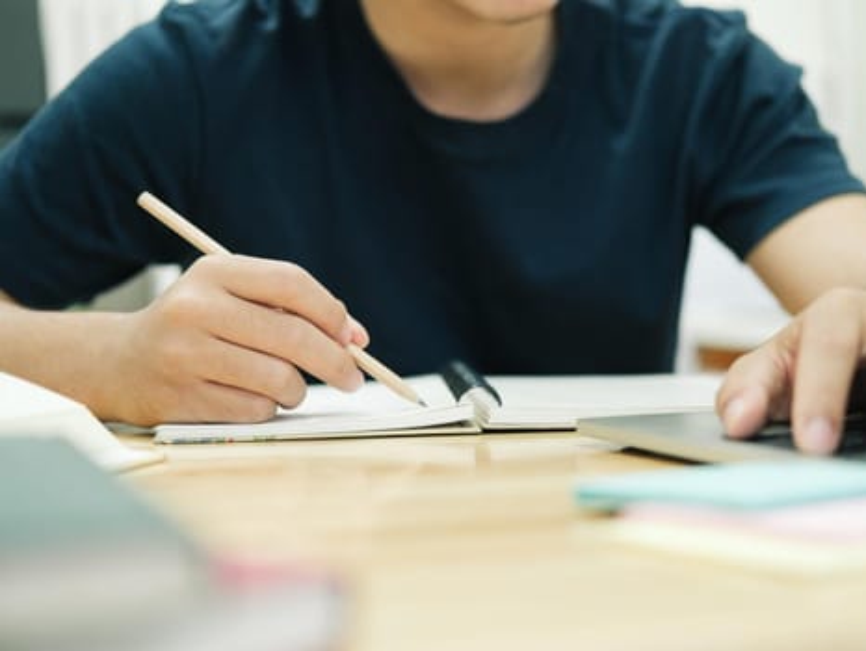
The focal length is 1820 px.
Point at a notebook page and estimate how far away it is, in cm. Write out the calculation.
Position in the image: (342, 417)
Endpoints: (157, 436), (469, 406)
Size in pixels = √((469 - 157)² + (436 - 406)²) = 313 px
Physical size ≈ 14.3 cm
Distance = focal length · physical size / size in pixels = 1820 · 14.3 / 313 = 83.2 cm
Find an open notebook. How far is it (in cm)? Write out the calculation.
Position in the image: (458, 408)
Endpoints: (157, 430), (714, 385)
Size in pixels = √((714 - 157)² + (430 - 385)²) = 559 px
Physical size ≈ 26.6 cm
Distance = focal length · physical size / size in pixels = 1820 · 26.6 / 559 = 86.6 cm
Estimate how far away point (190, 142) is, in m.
1.140
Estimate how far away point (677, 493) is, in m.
0.587
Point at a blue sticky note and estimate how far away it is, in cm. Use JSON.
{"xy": [751, 486], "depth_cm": 58.7}
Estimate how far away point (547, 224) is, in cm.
117.4
